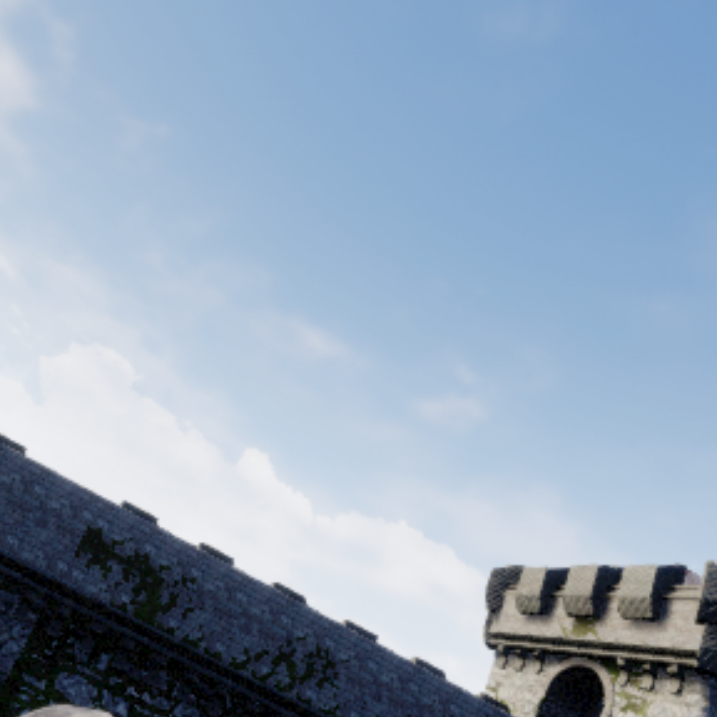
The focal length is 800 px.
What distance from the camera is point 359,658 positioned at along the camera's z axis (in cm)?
2355

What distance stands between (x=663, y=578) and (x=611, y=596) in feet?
7.09

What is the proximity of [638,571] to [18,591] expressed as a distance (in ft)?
67.7

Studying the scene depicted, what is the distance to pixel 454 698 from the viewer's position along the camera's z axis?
2477 cm

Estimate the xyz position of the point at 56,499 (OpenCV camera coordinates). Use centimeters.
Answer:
(-824, 387, 2023)

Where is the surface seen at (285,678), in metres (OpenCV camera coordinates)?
(-2.23, 9.08, 22.23)

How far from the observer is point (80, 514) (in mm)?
20469

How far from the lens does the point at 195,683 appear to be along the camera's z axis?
21.1 metres

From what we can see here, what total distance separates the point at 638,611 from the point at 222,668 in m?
14.7

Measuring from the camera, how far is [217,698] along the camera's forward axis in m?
21.4

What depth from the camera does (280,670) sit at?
72.9 feet

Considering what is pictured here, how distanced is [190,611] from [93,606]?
2717mm

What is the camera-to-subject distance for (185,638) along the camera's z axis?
21079 millimetres

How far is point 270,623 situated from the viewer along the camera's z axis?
2242 cm

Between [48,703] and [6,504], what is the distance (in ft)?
17.4

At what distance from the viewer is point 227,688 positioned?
21.5m

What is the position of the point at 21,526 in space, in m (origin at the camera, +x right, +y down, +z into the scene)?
(-8.96, 4.51, 19.58)

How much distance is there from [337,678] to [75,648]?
758cm
